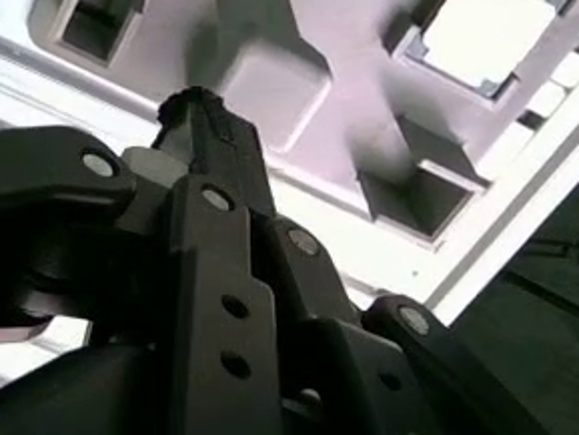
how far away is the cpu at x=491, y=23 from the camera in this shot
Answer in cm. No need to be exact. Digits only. 34
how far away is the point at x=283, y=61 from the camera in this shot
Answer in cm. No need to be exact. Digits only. 21
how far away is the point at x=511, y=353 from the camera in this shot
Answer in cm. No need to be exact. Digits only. 166
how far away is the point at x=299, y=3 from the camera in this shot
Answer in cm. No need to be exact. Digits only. 34
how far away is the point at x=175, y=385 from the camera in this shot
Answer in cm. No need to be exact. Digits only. 8
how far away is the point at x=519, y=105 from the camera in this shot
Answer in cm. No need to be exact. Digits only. 39
